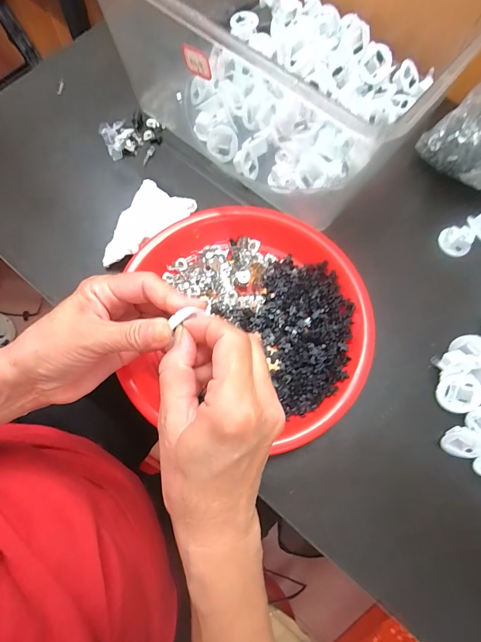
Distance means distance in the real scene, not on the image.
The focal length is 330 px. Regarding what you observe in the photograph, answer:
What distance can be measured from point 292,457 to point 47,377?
20.5cm

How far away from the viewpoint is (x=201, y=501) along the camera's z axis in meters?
0.160

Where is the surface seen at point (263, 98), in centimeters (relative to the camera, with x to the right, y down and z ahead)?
(2.3, -23.9, 40.1)

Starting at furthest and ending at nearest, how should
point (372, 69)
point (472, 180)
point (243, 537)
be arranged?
point (372, 69)
point (472, 180)
point (243, 537)

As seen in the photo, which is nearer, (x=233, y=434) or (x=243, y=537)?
(x=233, y=434)

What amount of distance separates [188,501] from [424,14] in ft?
1.896

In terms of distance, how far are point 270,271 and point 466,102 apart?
260 millimetres

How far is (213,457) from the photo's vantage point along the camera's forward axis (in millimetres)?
156

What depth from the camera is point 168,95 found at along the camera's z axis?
41.1 centimetres

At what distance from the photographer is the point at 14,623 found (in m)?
0.180

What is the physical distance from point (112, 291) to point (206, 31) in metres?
0.189

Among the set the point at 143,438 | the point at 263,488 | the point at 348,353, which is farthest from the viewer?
the point at 143,438

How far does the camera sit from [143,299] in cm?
22.9

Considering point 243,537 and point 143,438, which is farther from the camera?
point 143,438

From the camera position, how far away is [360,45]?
412 millimetres

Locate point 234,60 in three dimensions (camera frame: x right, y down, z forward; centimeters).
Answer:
(-0.9, -28.7, 41.5)

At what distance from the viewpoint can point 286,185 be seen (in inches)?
14.86

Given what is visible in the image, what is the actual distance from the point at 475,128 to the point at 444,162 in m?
0.038

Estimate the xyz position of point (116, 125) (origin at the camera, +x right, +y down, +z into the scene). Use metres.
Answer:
(-0.141, -0.212, 0.394)

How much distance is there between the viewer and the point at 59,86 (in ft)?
1.374

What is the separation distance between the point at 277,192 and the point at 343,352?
189 mm

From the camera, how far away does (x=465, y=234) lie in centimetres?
36.3
